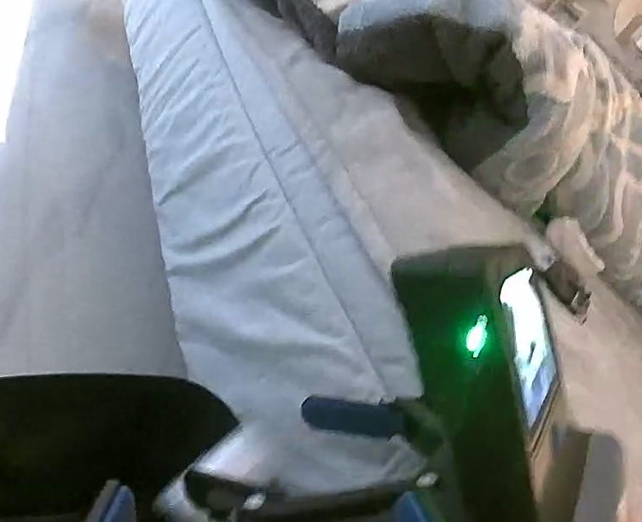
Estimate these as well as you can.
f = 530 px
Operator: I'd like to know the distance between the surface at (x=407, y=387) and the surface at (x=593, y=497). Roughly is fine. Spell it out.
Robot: sixteen centimetres
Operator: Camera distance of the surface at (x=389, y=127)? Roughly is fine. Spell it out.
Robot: forty centimetres
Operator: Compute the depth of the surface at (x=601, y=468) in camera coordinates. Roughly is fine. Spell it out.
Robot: fifteen centimetres
